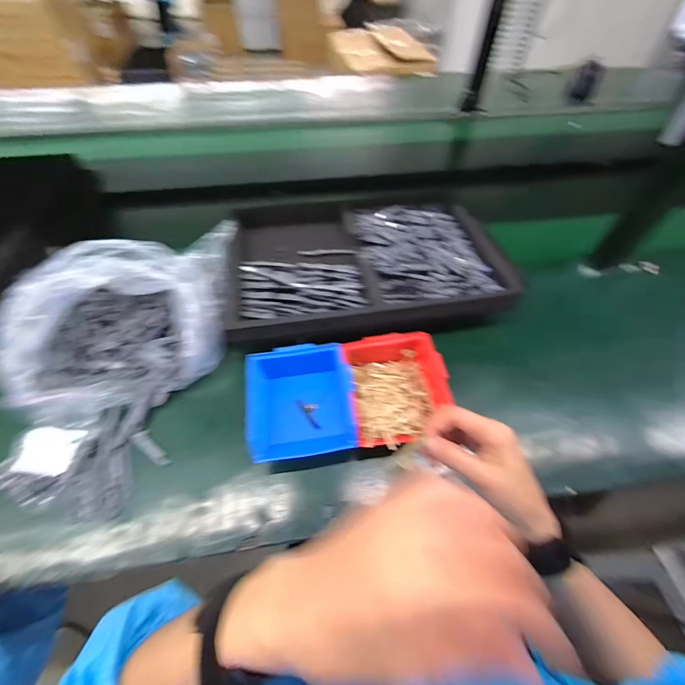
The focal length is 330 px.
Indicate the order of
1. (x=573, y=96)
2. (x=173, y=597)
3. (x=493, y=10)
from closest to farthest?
(x=173, y=597), (x=493, y=10), (x=573, y=96)

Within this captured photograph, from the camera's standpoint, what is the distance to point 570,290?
0.612 m

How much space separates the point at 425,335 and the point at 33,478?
505mm

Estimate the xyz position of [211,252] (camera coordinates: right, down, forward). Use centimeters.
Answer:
(-20.8, -14.3, 52.6)

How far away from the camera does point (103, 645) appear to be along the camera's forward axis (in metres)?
0.239

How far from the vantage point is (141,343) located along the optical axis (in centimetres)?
46.5

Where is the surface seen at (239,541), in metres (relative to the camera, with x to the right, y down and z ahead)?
(-0.117, 0.226, 0.376)

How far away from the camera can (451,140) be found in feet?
3.344

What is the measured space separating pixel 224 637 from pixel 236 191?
97.9 centimetres

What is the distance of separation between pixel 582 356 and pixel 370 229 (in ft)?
1.433

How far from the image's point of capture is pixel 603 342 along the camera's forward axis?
0.543 m

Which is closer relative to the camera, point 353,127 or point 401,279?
point 401,279

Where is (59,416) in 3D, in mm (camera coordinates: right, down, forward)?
(-368, 96, 431)

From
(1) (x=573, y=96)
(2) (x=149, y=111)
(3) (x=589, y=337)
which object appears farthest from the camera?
(1) (x=573, y=96)

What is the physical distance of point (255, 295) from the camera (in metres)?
0.488

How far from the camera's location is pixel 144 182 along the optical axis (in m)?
0.786

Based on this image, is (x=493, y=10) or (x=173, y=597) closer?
(x=173, y=597)

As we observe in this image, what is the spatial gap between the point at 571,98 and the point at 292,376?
57.11 inches

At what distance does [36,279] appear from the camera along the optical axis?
0.392 m

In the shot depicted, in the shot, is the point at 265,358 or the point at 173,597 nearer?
the point at 173,597

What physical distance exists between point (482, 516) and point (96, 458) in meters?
0.457

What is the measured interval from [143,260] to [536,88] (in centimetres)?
142.8

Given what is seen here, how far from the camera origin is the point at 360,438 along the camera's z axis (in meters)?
0.401
